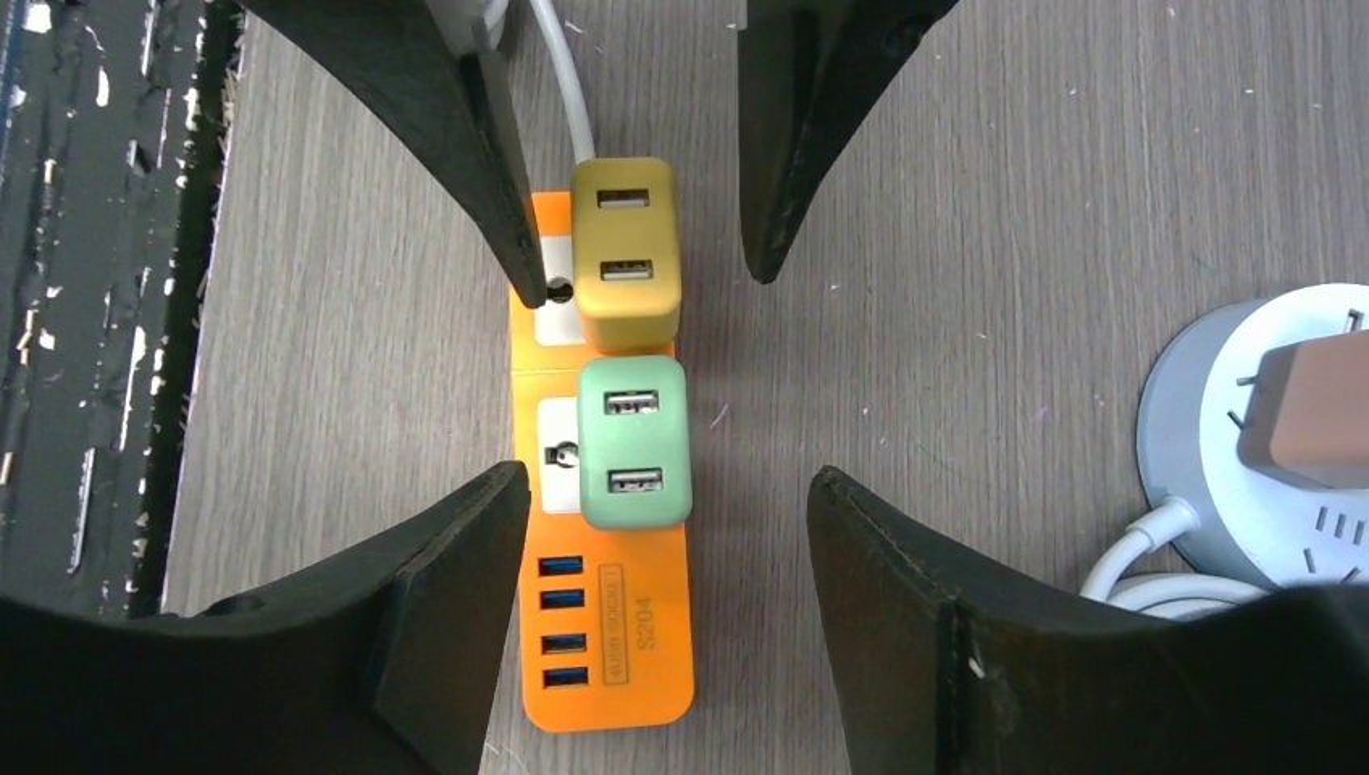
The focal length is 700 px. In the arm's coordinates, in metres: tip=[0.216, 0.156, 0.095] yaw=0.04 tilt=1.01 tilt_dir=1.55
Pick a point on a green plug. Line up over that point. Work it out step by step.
Green plug: at (635, 415)
Spot straight below the gripper: (658, 481)
Gap right in the picture ~ -0.005 m
Gap up in the picture ~ 0.015 m
Picture right, in the arm's axes = (cos(yaw), sin(yaw)) = (cos(0.04), sin(0.04)) = (0.999, 0.040)
Picture up, in the arm's axes = (-sin(yaw), cos(yaw)) = (-0.040, 0.999)
Move = gap right * picture right + gap up * picture up = -0.005 * (0.999, 0.040) + 0.015 * (-0.040, 0.999) = (-0.006, 0.015) m
New position = tip + move = (0.216, 0.156) + (-0.006, 0.015) = (0.210, 0.171) m
Length of the move = sqrt((-0.006)**2 + 0.015**2) = 0.016 m
Lined up before the move (within 0.02 m)? 0.016 < 0.02, so yes
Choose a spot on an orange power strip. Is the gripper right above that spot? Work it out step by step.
Orange power strip: at (606, 628)
Spot straight below the gripper: (658, 481)
Gap right in the picture ~ -0.011 m
Gap up in the picture ~ -0.041 m
Picture right, in the arm's axes = (cos(yaw), sin(yaw)) = (cos(0.04), sin(0.04)) = (0.999, 0.040)
Picture up, in the arm's axes = (-sin(yaw), cos(yaw)) = (-0.040, 0.999)
Move = gap right * picture right + gap up * picture up = -0.011 * (0.999, 0.040) + (-0.041) * (-0.040, 0.999) = (-0.009, -0.041) m
New position = tip + move = (0.216, 0.156) + (-0.009, -0.041) = (0.207, 0.115) m
Length of the move = sqrt((-0.009)**2 + (-0.041)**2) = 0.042 m
Lined up (within 0.02 m)? 0.042 >= 0.02, so no
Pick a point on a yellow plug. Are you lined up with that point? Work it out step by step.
Yellow plug: at (625, 233)
Spot straight below the gripper: (658, 481)
Gap right in the picture ~ -0.008 m
Gap up in the picture ~ 0.058 m
Picture right, in the arm's axes = (cos(yaw), sin(yaw)) = (cos(0.04), sin(0.04)) = (0.999, 0.040)
Picture up, in the arm's axes = (-sin(yaw), cos(yaw)) = (-0.040, 0.999)
Move = gap right * picture right + gap up * picture up = -0.008 * (0.999, 0.040) + 0.058 * (-0.040, 0.999) = (-0.010, 0.058) m
New position = tip + move = (0.216, 0.156) + (-0.010, 0.058) = (0.206, 0.214) m
Length of the move = sqrt((-0.010)**2 + 0.058**2) = 0.059 m
Lined up (within 0.02 m)? 0.059 >= 0.02, so no
